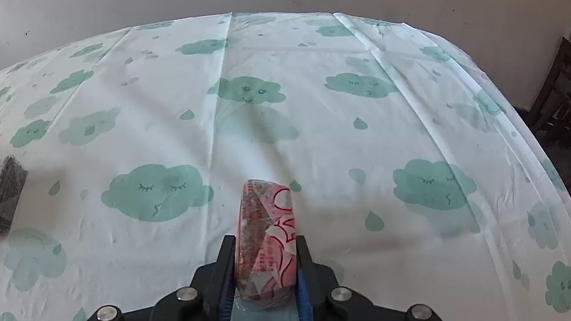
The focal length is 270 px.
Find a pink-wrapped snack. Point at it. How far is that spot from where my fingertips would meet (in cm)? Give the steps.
Where the fingertips would meet: pixel (264, 245), depth: about 12.9 cm
Pink-wrapped snack: pixel (266, 243), depth: about 9.9 cm
Forward = object depth - fingertip depth = 9.9 - 12.9 = -3.0 cm
Right of the fingertips: about 0.1 cm
Down from the fingertips: about -1.0 cm
Distance = sqrt(forward^2 + right^2 + down^2) = sqrt((-3.0)^2 + 0.1^2 + (-1.0)^2) = 3.2 cm
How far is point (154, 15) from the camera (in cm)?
90.2
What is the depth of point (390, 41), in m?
0.318
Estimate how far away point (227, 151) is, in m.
0.175
